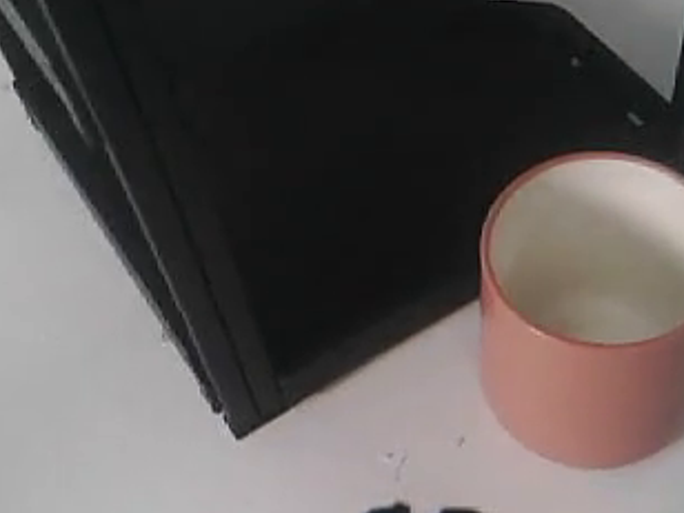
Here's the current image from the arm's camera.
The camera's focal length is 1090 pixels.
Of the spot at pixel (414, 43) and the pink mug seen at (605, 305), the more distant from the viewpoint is the spot at pixel (414, 43).
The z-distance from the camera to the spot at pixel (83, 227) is 0.509 meters.
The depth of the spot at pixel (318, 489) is 0.411 meters.
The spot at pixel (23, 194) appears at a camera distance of 0.527 meters.
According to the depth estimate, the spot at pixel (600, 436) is 0.373 meters from the camera.
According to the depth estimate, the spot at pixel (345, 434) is 0.425 meters from the camera.
